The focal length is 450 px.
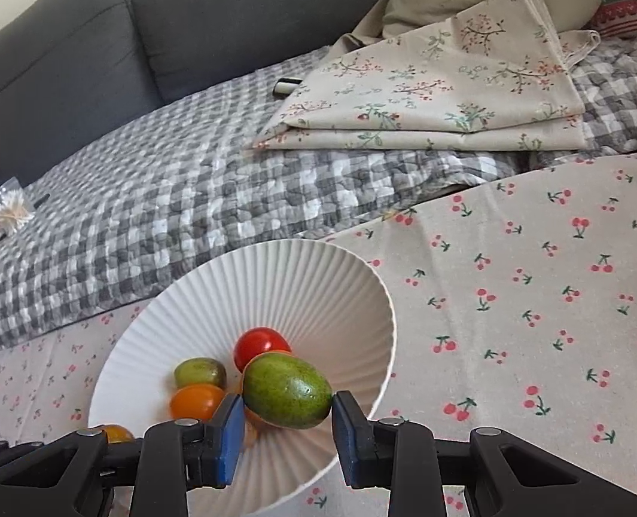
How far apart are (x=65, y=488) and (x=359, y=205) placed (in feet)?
1.05

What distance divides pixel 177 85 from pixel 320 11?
1.044 feet

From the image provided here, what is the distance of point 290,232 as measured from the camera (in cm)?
36.9

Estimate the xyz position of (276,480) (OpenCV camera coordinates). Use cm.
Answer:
(-1.9, 10.6, 19.5)

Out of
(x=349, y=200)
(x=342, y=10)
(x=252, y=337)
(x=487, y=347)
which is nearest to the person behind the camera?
(x=487, y=347)

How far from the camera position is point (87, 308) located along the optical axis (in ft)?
1.39

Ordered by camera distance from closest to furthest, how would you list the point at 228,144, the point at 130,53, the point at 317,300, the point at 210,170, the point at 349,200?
the point at 317,300 < the point at 349,200 < the point at 210,170 < the point at 228,144 < the point at 130,53

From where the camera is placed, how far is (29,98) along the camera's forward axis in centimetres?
84.2

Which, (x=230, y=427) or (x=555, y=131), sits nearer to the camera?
(x=230, y=427)

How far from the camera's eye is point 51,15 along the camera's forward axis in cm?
78.9

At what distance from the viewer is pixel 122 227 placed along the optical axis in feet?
1.42

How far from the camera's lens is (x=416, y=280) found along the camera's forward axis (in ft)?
1.00

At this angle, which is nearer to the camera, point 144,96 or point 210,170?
point 210,170

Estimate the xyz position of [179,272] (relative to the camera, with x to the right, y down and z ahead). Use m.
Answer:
(-0.128, 0.012, 0.397)

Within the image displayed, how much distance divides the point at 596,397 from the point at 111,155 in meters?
0.76

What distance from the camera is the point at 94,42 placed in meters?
0.79

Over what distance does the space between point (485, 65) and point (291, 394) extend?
402 millimetres

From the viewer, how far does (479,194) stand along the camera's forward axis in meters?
0.31

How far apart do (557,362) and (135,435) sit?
261mm

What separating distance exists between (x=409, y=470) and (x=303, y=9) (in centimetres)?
77.2

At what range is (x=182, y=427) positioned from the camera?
0.09 metres

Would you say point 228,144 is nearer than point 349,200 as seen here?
No

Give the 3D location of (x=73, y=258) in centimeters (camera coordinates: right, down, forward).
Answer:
(-26.9, -0.4, 44.2)
